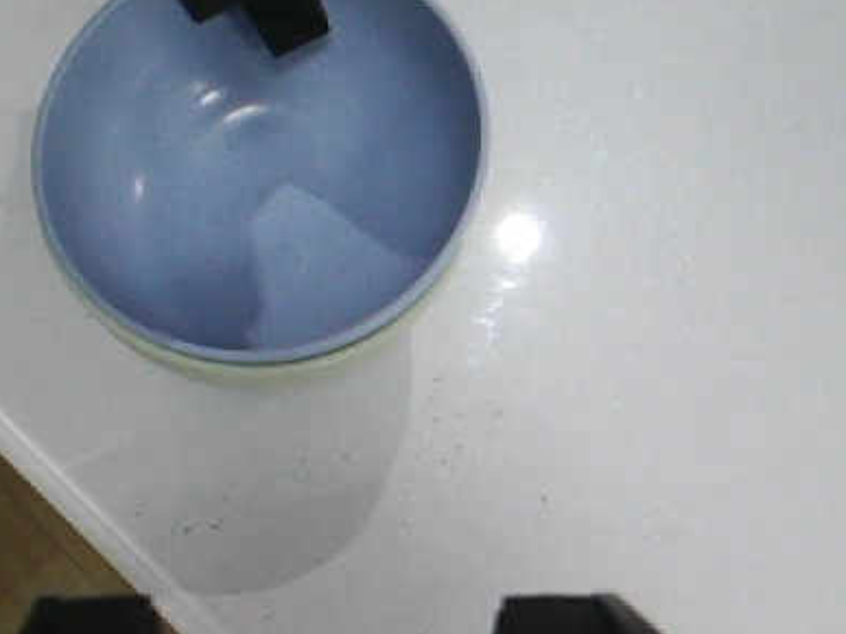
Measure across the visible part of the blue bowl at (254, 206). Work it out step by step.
True size ≈ 13.1 cm
Opposite edges: (38, 202), (481, 119)
Apparent size = sqrt((481 - 38)^2 + (202 - 119)^2) = 451 px
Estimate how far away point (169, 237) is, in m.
0.362
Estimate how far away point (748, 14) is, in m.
0.430
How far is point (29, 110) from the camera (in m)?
0.406
